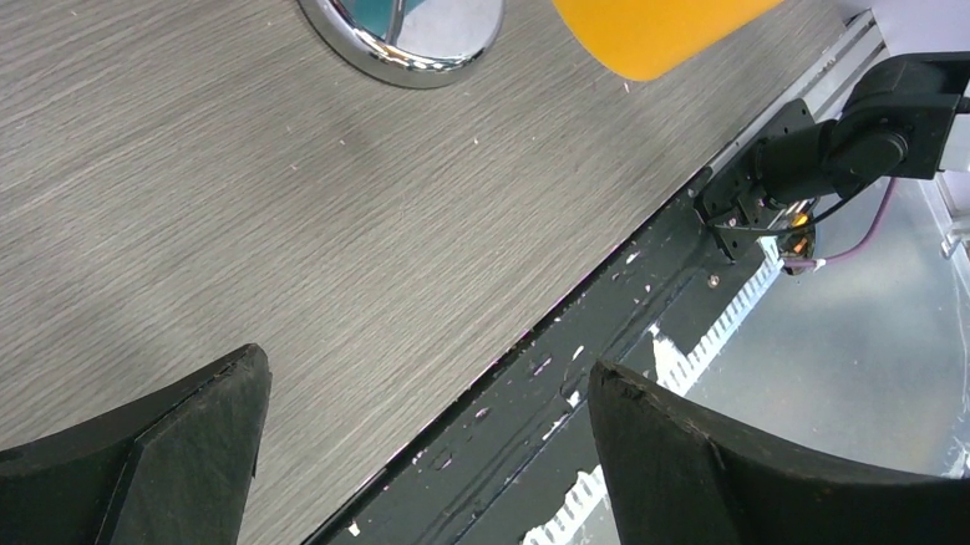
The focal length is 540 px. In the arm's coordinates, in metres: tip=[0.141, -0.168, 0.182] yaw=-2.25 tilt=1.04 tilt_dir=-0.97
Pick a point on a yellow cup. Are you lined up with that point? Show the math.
Yellow cup: at (641, 36)
Where the gripper would land if it went straight down: (298, 359)
Offset right in the image ≈ 0.064 m
Offset up in the image ≈ 0.103 m
Image right, in the arm's axes = (cos(yaw), sin(yaw)) = (cos(-2.25), sin(-2.25)) = (-0.628, -0.778)
Image up, in the arm's axes = (-sin(yaw), cos(yaw)) = (0.778, -0.628)
Move = offset right · image right + offset up · image up = 0.064 · (-0.628, -0.778) + 0.103 · (0.778, -0.628) = (0.040, -0.114) m
Target = tip + move = (0.141, -0.168) + (0.040, -0.114) = (0.181, -0.282) m
Distance to move = √(0.040² + (-0.114)²) = 0.121 m
Lined up (within 0.02 m)? 0.121 ≥ 0.02, so no
